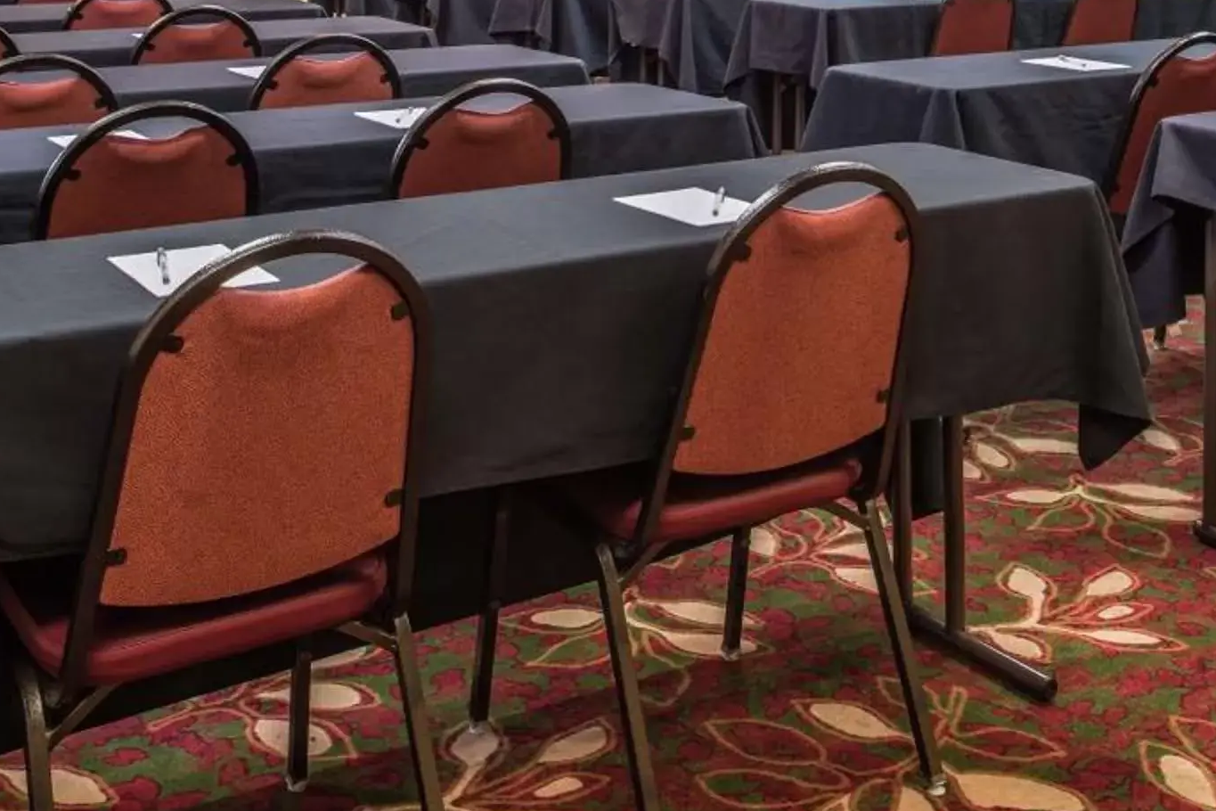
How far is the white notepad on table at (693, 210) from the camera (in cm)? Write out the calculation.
Opposite edges: (617, 197), (749, 210)
Physical size ≈ 20.2 cm
Size in the image = sqrt((749 - 617)^2 + (210 - 197)^2) = 133 px
Focal length ≈ 1950 px
Depth = focal length * physical size / size in the image = 1950 * 20.2 / 133 = 296.2 cm
